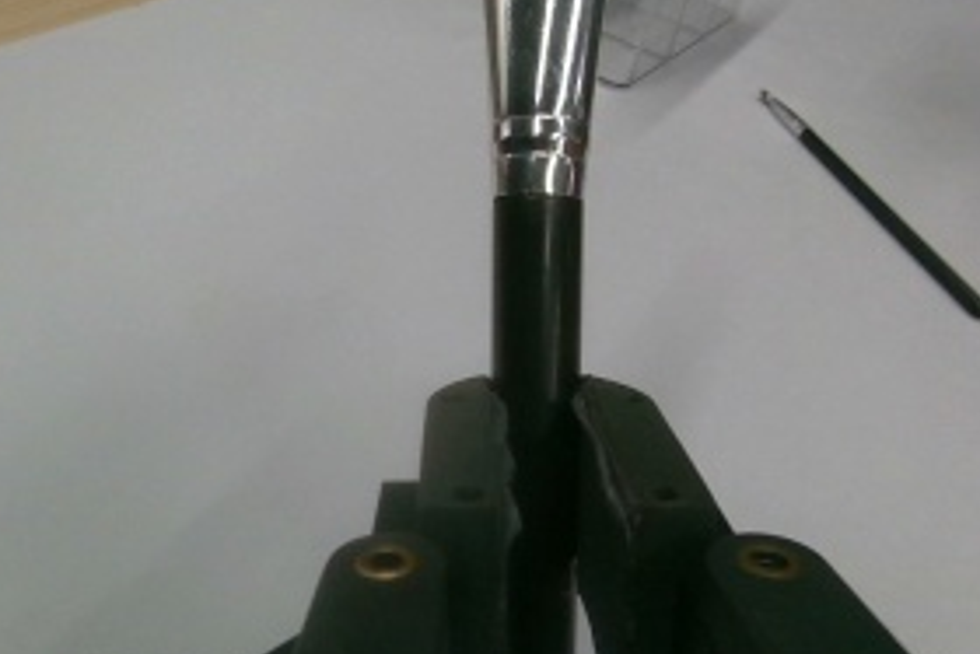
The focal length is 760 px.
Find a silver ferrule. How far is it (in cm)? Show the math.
Pixel: (530, 54)
Edges: (495, 85), (593, 85)
Span in the image = 593 - 495 = 98 px
Physical span: about 1.1 cm
Depth = focal length * physical span / span in the image = 760 * 1.1 / 98 = 8.5 cm
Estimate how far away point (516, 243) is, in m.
0.09
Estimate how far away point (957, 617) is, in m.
0.18
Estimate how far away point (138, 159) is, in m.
0.27
